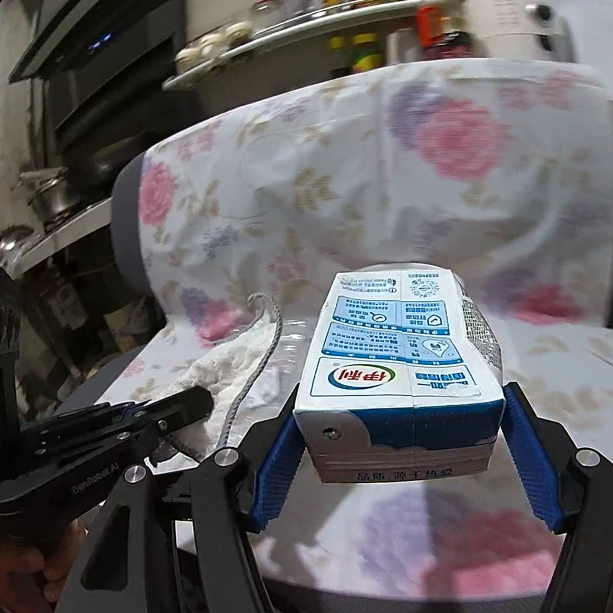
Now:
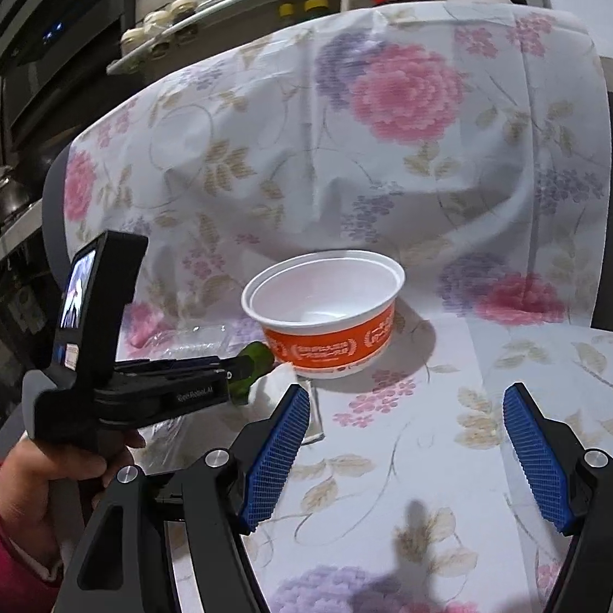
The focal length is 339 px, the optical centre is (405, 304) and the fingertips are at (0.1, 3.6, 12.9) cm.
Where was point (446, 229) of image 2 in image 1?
[489, 248]
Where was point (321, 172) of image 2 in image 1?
[394, 200]
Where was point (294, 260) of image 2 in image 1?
[368, 269]
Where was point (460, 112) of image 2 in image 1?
[503, 157]
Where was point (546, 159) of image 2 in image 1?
[569, 194]
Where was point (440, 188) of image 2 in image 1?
[486, 217]
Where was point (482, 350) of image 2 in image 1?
[517, 345]
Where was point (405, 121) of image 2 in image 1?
[460, 162]
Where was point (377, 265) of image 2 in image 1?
[435, 276]
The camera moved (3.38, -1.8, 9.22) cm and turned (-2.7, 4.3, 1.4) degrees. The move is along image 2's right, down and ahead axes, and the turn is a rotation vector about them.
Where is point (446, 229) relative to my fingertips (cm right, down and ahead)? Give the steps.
Match in image 1: (489, 248)
Lens distortion: too large to triangulate
Depth by eye ~ 32.7 cm
Right of the camera ~ 4.0 cm
Down from the camera ~ -7.4 cm
Offset = (right, down, depth) - fingertips = (4.0, -7.4, 32.7) - (0.1, 3.6, 12.9) = (3.9, -11.0, 19.8) cm
Between the fingers? no
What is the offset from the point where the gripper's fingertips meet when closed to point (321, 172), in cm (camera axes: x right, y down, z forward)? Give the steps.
Match in image 1: (394, 200)
Lens distortion: too large to triangulate
Depth by eye ~ 30.4 cm
Right of the camera ~ -8.2 cm
Down from the camera ~ -12.8 cm
Offset = (right, down, depth) - fingertips = (-8.2, -12.8, 30.4) - (0.1, 3.6, 12.9) = (-8.3, -16.4, 17.5) cm
Between the fingers? no
